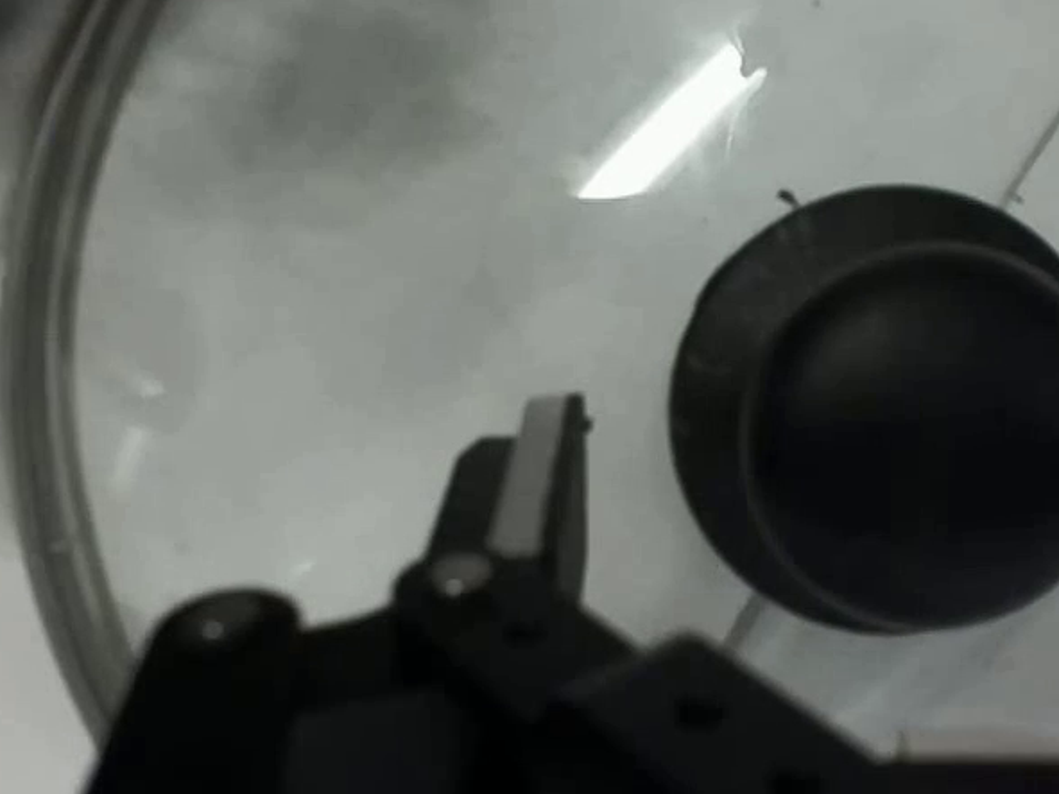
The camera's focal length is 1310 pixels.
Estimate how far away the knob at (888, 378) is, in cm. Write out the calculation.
Physical size ≈ 6.3 cm
Edges: (857, 189), (931, 630)
Size in the image = √((931 − 857)² + (630 − 189)²) = 447 px
Distance from the camera = focal length × physical size ÷ size in the image = 1310 × 6.3 ÷ 447 = 18.5 cm
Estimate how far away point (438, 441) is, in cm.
21.0
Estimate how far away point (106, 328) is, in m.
0.21
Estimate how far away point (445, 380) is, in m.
0.21
